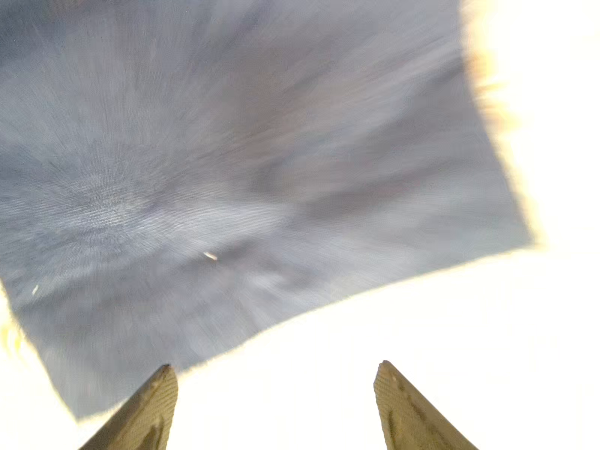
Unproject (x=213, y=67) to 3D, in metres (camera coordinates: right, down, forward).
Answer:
(-0.058, -0.098, 0.164)

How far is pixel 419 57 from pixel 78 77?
228mm

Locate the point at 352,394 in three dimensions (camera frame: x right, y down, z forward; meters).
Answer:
(0.036, 0.111, 0.178)

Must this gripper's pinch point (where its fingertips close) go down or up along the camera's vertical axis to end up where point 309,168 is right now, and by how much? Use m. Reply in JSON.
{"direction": "up", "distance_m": 0.087}

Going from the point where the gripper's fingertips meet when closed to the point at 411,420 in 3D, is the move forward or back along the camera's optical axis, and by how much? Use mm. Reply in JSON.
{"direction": "back", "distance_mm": 21}

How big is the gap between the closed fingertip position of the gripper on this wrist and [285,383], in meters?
0.100

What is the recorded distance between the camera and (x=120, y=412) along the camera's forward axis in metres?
0.065

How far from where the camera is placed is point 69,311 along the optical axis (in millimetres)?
177

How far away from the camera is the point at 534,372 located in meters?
0.175

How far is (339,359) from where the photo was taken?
0.176 m

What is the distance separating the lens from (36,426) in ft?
0.609

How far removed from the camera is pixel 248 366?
178mm

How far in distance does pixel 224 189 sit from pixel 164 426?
0.124 meters

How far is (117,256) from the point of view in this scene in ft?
0.563

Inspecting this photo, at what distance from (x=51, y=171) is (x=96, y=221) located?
0.049 metres

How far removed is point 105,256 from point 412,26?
0.249 meters

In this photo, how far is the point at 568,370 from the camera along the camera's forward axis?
174 millimetres

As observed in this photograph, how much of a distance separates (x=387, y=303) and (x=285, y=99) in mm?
142

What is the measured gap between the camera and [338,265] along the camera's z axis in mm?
171

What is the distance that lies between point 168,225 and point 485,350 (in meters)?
0.226

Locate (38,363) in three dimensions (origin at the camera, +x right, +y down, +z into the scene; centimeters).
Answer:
(-21.2, 10.5, 18.1)

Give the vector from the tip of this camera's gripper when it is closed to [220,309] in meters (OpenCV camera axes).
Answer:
(-0.048, 0.004, 0.080)
